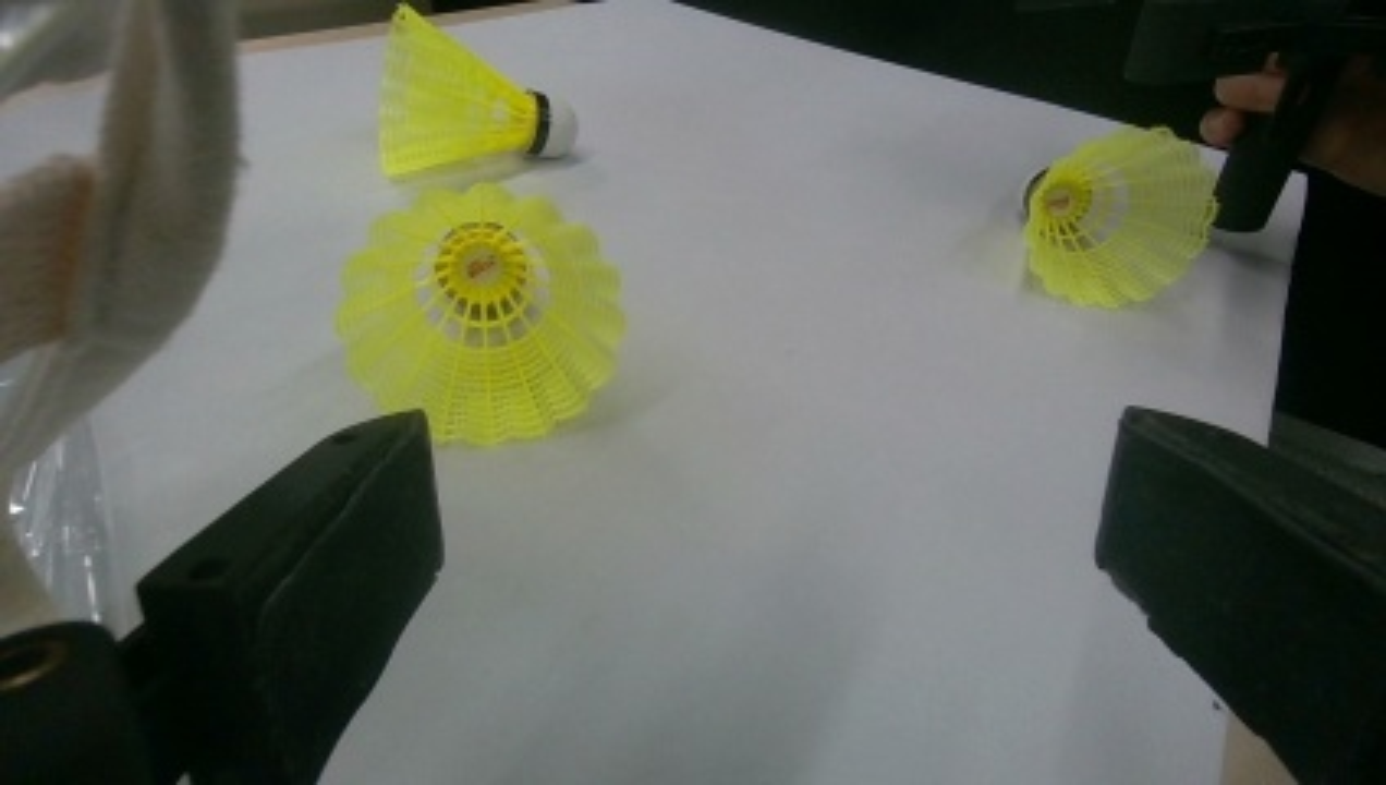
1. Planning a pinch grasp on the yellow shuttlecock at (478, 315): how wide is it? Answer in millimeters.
Around 65 mm.
